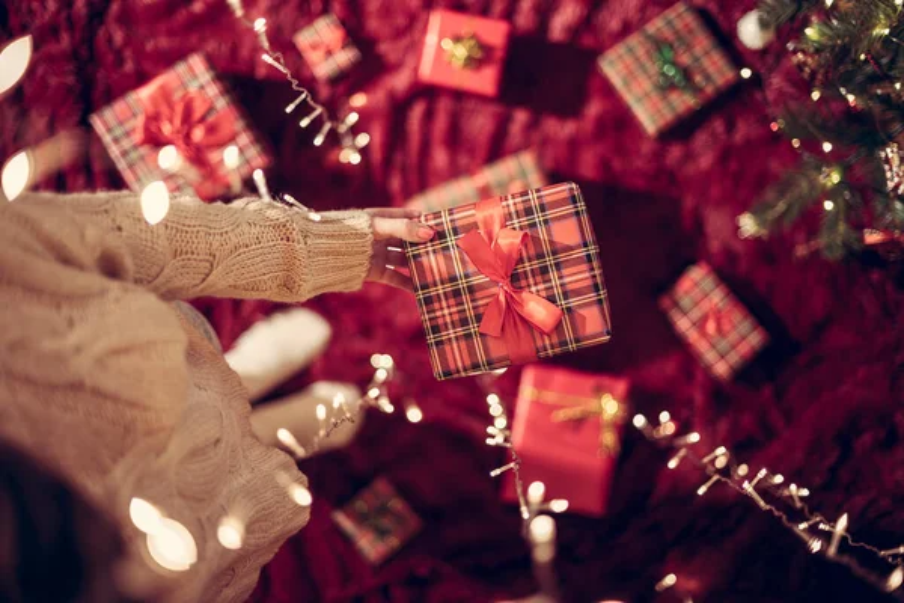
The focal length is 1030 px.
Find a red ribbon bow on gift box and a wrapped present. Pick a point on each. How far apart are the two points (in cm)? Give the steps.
Red ribbon bow on gift box: at (499, 270), depth ≈ 105.9 cm
Wrapped present: at (510, 281), depth ≈ 106.5 cm
Gap across the image ≈ 1.5 cm
Depth gap = 106.5 − 105.9 = 0.6 cm
Distance = √(gap across the image² + depth gap²) = √(1.5² + 0.6²) = 1.6 cm
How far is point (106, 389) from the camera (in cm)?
72.8
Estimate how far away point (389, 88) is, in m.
1.416
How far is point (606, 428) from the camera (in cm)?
130.3
